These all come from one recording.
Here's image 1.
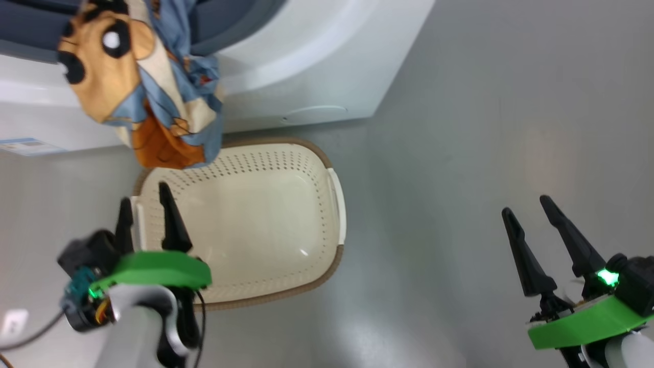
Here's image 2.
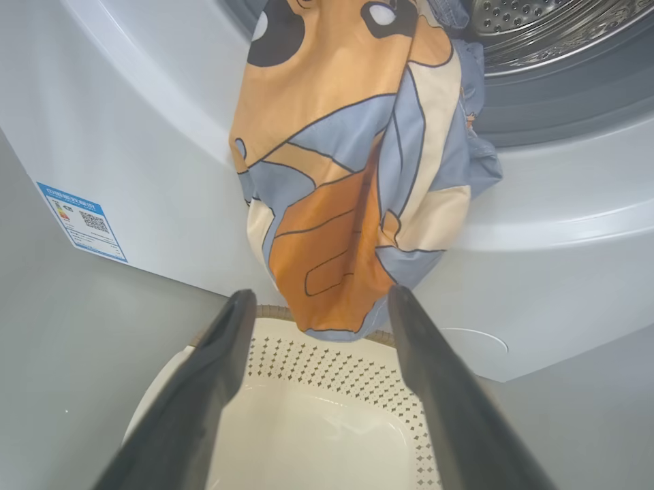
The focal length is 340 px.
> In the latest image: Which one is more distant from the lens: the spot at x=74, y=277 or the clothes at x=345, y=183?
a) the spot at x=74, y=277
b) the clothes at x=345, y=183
a)
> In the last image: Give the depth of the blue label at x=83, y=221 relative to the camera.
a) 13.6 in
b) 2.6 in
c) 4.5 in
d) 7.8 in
a)
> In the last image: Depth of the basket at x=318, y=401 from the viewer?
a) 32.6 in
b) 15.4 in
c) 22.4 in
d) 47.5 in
b)
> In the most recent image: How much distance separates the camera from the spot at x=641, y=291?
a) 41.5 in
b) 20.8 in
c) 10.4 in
c)
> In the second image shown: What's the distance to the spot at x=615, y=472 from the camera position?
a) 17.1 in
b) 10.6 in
a)
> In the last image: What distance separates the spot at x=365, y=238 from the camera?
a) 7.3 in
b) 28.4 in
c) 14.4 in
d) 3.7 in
a)
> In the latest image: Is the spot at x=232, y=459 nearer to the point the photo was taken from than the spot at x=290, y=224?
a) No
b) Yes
a)
